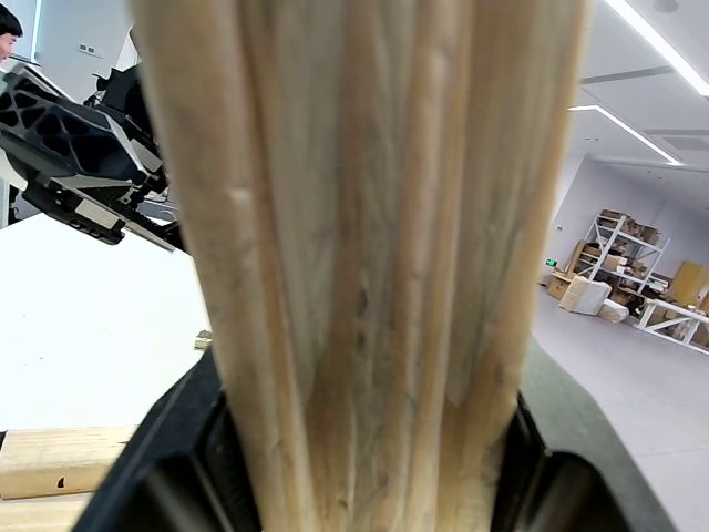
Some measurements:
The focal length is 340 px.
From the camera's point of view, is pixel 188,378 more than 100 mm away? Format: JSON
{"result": false}
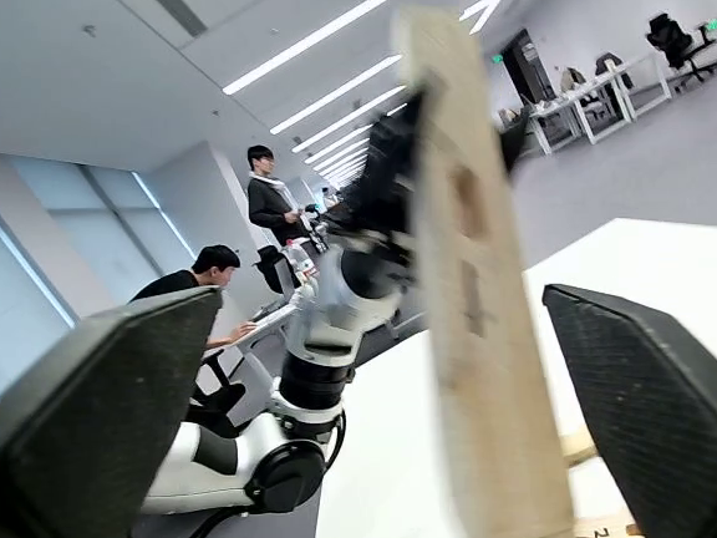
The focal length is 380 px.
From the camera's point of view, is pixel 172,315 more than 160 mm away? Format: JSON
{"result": false}
